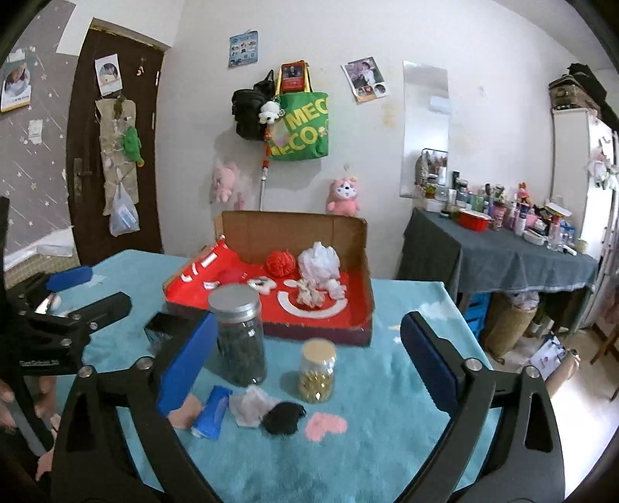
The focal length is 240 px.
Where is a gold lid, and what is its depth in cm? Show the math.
Location: (319, 351)
Edge pixels: (301, 351), (335, 351)
Apparent span = 335 − 301 = 34 px
Real span ≈ 3.5 cm
Distance = focal length × real span / apparent span = 240 × 3.5 / 34 = 24.7 cm
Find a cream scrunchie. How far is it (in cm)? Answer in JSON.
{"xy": [309, 296], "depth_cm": 42.3}
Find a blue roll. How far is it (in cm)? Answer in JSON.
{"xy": [212, 412], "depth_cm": 20.3}
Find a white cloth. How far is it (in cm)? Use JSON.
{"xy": [249, 404], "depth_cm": 21.8}
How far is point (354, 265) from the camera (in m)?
0.57
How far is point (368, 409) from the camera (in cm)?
23.2
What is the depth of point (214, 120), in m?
1.35
